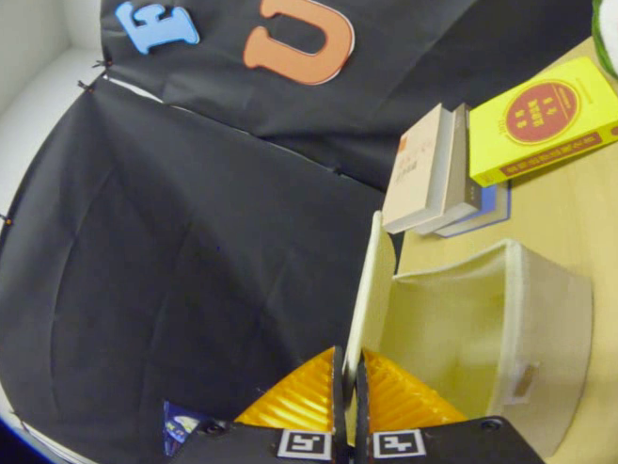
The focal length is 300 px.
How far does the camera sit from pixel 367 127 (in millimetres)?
890

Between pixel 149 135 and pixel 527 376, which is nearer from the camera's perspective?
pixel 527 376

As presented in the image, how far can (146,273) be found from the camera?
1.030 m

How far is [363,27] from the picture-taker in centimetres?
57.4

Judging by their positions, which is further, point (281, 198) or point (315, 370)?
point (281, 198)

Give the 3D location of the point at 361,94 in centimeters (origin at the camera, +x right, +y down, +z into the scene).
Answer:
(14.0, -45.3, 78.2)

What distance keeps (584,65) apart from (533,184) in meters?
0.261

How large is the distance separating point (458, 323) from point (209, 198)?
1.001 m

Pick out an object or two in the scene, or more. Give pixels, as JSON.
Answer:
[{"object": "cream storage box", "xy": [499, 322]}]

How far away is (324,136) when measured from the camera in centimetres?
100.1

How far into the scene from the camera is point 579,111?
254 millimetres

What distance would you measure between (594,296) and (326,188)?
970 mm

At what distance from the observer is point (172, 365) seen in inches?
37.58

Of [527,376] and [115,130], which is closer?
[527,376]

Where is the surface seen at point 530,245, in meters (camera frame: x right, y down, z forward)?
(0.309, 0.027, 0.344)

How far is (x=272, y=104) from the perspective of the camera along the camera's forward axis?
0.958m

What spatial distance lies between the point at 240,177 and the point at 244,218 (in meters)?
0.179

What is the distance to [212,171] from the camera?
1.118m
